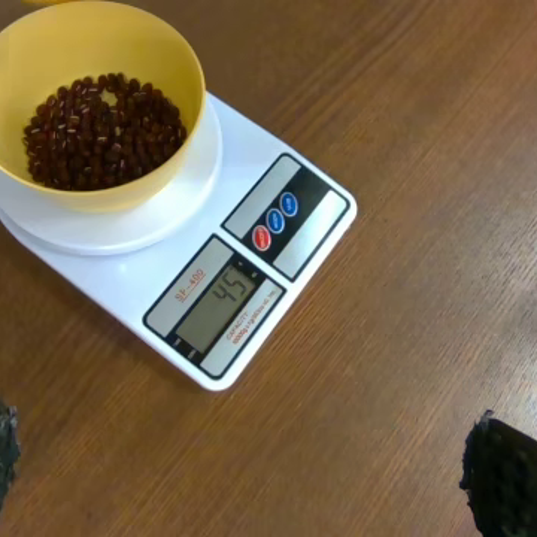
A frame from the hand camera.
fingertip advance needed to reach the pale yellow bowl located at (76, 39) (millimetres): 238
tool tip to the display (millimetres): 185
the round blue button located at (288, 202) along-axis offset from the jaw tips (millimetres): 223
fingertips to the white scale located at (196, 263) along approach axis (millimetres): 188
